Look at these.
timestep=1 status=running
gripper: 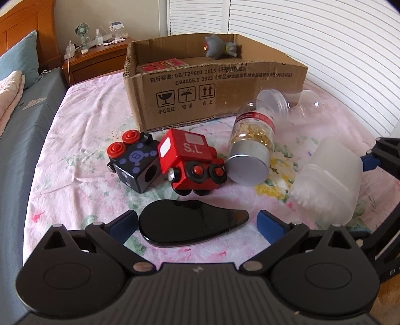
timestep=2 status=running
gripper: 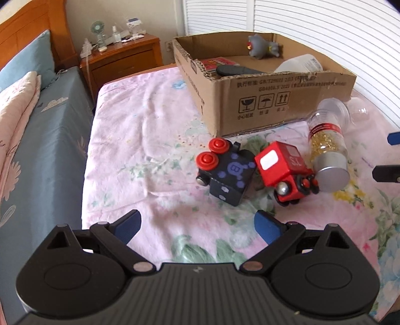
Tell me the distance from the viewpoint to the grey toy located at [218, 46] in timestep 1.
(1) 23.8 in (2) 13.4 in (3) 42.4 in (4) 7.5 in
(2) 13.4 in
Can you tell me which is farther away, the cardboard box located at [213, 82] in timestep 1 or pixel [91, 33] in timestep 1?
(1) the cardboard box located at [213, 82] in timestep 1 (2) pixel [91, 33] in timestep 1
(2) pixel [91, 33] in timestep 1
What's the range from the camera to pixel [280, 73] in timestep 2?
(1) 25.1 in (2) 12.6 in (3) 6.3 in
(3) 6.3 in
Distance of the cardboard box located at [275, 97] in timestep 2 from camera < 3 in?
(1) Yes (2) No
(2) No
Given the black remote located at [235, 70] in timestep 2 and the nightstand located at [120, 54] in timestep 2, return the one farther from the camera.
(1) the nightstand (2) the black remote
(1) the nightstand
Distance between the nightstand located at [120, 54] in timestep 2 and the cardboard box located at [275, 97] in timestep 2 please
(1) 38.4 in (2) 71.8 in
(1) 38.4 in
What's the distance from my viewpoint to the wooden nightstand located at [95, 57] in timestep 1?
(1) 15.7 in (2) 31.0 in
(2) 31.0 in
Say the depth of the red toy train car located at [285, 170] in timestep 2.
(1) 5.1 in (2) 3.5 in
(1) 5.1 in
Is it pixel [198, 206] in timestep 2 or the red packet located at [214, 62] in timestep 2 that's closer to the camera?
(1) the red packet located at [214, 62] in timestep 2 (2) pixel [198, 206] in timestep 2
(2) pixel [198, 206] in timestep 2
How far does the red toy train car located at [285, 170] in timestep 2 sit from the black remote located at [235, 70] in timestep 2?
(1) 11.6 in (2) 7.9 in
(2) 7.9 in
